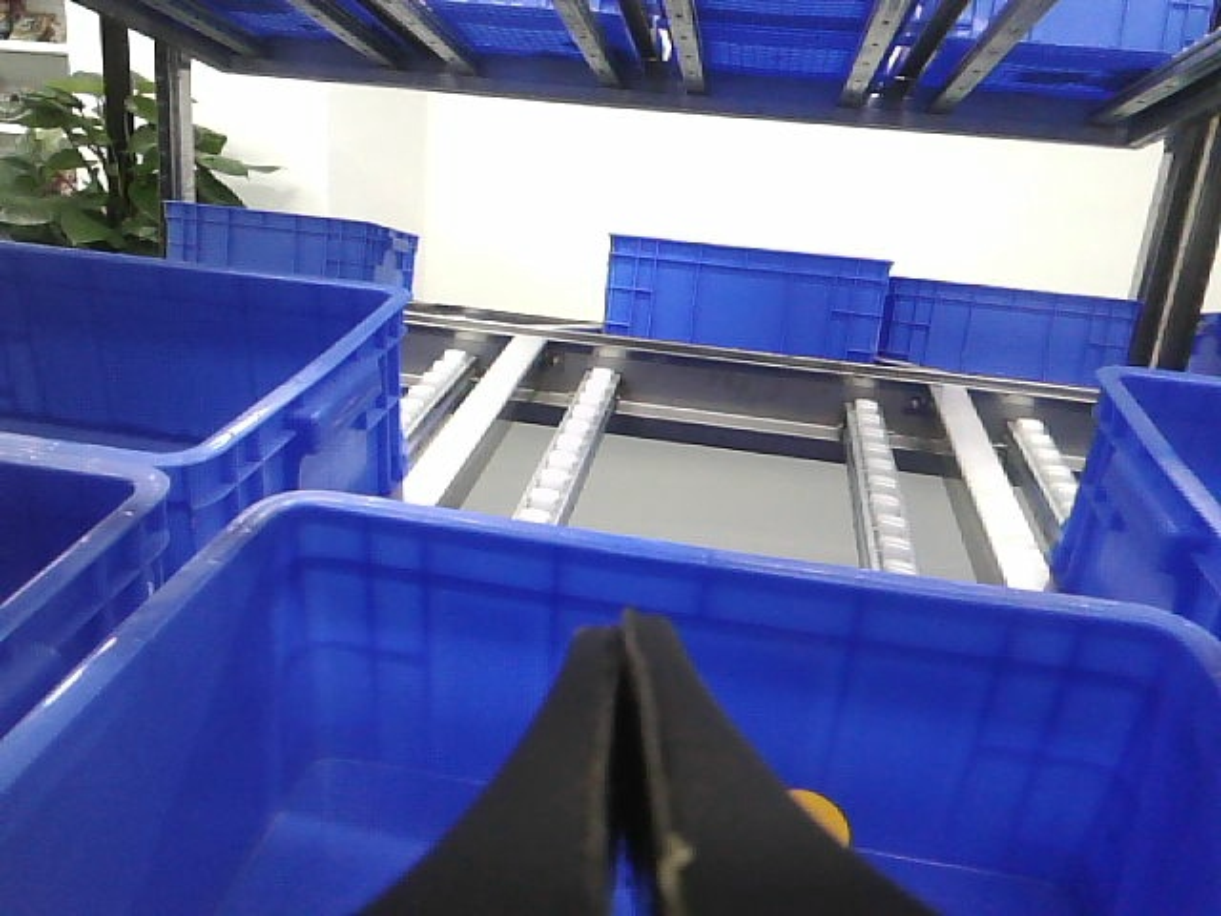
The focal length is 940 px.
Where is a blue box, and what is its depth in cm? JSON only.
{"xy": [325, 687], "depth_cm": 49.0}
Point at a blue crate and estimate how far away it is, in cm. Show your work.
Position in the image: (672, 291)
Edges: (607, 285), (882, 311)
Size in the image = sqrt((882 - 607)^2 + (311 - 285)^2) = 276 px
Actual size: about 43.0 cm
Distance from the camera = focal length * actual size / size in the image = 940 * 43.0 / 276 = 146.4 cm
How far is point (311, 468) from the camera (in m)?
0.609
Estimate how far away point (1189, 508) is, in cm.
52.2
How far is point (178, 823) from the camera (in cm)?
38.7
